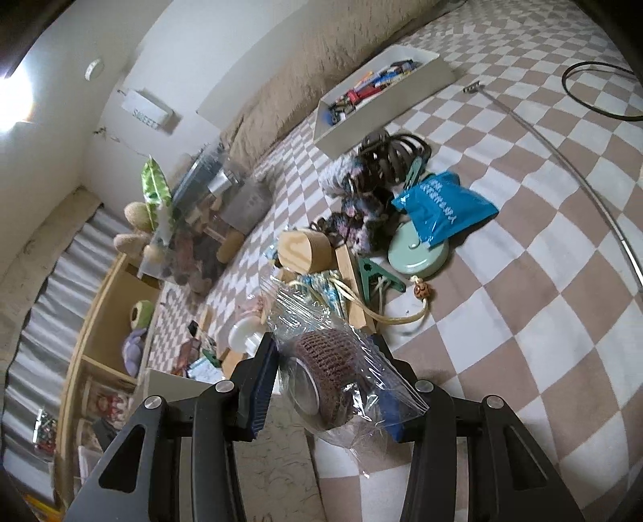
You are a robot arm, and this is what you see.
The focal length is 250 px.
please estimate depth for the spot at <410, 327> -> 16.0 cm or so.
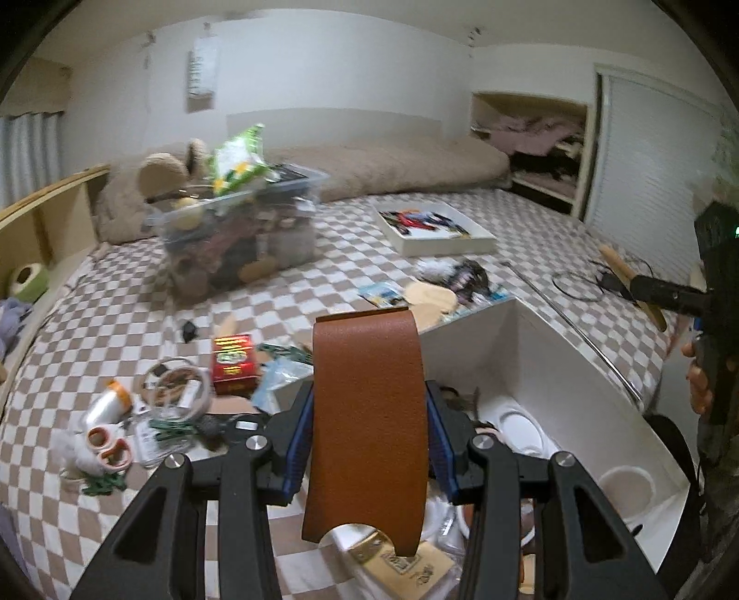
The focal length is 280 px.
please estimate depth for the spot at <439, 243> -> 65.2 cm or so.
